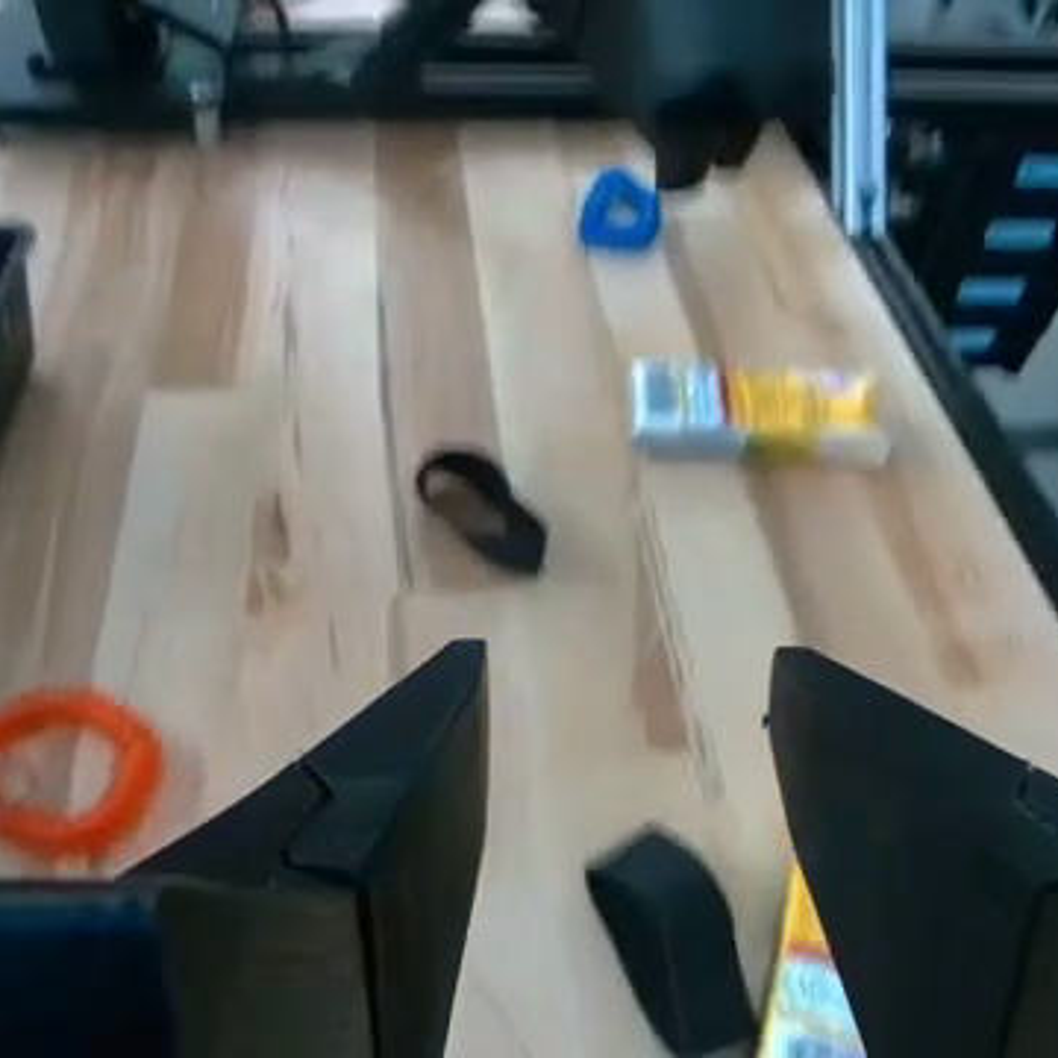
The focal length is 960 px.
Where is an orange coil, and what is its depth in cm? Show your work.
Location: (57, 836)
Opposite edges: (18, 844), (94, 691)
Size in the image = sqrt((94 - 18)^2 + (844 - 691)^2) = 171 px
Physical size ≈ 4.5 cm
Depth = focal length * physical size / size in the image = 960 * 4.5 / 171 = 25.3 cm
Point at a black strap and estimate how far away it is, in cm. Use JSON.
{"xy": [462, 486], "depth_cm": 33.4}
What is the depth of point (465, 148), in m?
0.492
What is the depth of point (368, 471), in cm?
34.6
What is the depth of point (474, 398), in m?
0.373
